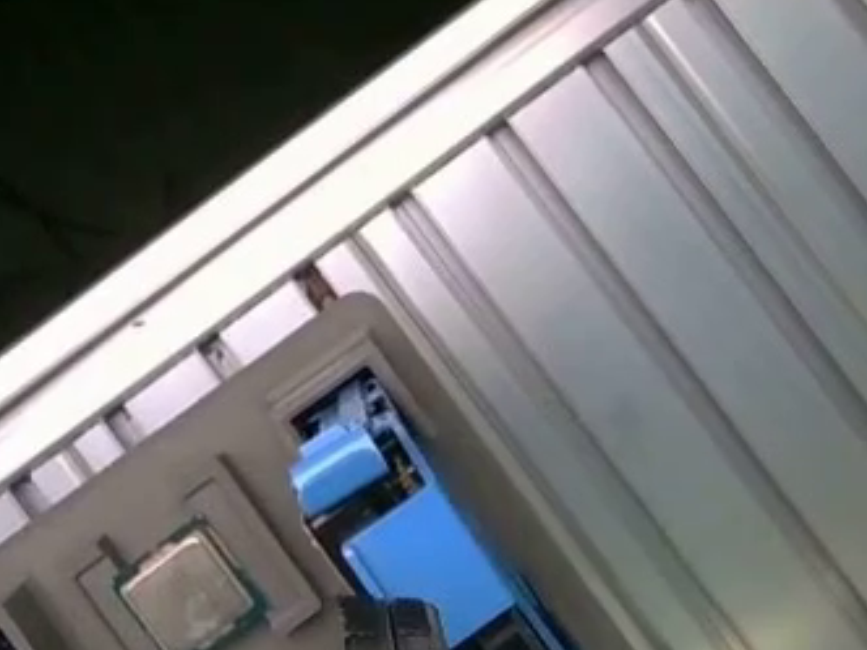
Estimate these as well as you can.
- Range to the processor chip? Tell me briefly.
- I'd say 323 millimetres.
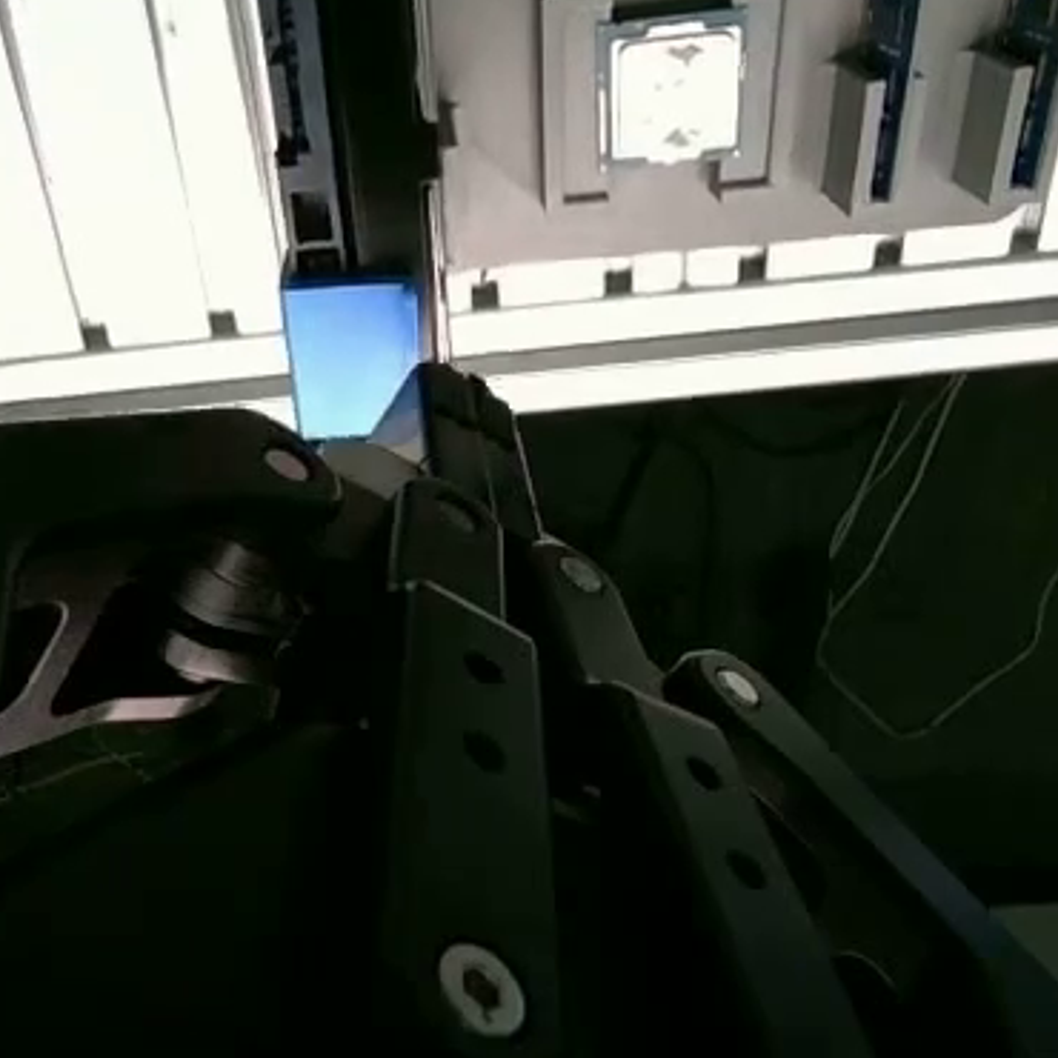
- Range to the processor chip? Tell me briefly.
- I'd say 284 millimetres.
